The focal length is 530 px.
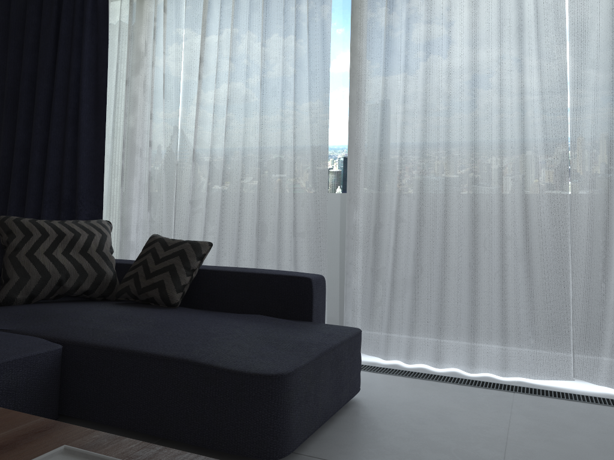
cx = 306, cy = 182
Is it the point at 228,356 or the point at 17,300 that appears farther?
the point at 17,300

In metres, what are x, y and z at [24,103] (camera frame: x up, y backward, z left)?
(0.62, -4.13, 2.20)

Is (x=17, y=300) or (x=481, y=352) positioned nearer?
(x=17, y=300)

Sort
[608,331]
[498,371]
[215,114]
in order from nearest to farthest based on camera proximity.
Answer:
[608,331] → [498,371] → [215,114]

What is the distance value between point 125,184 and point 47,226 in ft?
3.39

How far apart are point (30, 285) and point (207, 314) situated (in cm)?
90

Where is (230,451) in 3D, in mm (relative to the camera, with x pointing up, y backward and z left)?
(-823, -1619, 234)

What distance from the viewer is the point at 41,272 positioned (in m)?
2.58

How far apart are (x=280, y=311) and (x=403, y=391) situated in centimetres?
66

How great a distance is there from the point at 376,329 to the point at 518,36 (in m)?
1.73

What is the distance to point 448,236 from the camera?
281 centimetres

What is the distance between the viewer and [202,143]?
3.54 m

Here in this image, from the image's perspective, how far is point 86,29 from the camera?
3936 mm

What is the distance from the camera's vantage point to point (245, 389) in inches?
63.7

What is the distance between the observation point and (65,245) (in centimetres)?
273

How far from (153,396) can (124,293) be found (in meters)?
0.98

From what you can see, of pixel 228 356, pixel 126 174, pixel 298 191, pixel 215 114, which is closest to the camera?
pixel 228 356

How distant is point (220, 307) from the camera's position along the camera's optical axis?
8.67ft

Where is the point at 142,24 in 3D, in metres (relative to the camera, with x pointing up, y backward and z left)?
(1.16, -3.89, 1.21)

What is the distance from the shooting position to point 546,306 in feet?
8.57

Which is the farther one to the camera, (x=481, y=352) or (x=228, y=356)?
(x=481, y=352)

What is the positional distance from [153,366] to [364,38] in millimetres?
2151

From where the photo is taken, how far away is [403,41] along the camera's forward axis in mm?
3037
